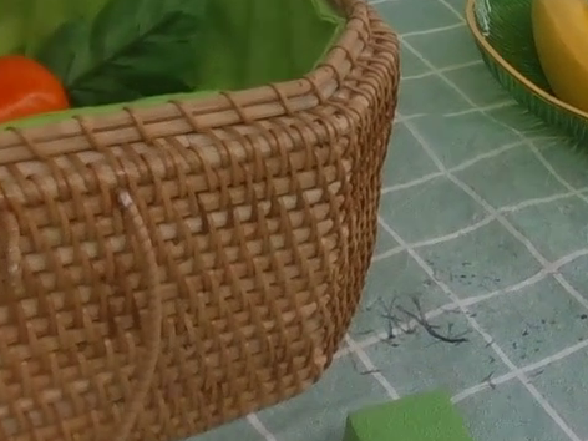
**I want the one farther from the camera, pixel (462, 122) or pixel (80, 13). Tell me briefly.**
The farther one is pixel (462, 122).

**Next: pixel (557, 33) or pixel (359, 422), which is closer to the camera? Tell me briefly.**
Pixel (359, 422) is nearer.

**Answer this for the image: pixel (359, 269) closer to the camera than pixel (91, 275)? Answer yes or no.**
no

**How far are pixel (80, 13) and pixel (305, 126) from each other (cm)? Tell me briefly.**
Approximately 15.0 cm.

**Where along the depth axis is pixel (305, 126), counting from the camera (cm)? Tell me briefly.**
I'd say 34.7 cm.

